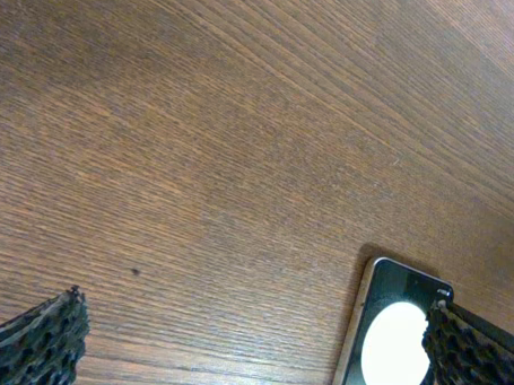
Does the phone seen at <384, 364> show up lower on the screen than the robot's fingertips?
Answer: yes
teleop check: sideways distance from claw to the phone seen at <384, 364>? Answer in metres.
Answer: 0.070 right
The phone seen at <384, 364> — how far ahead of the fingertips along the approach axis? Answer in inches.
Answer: 2.9
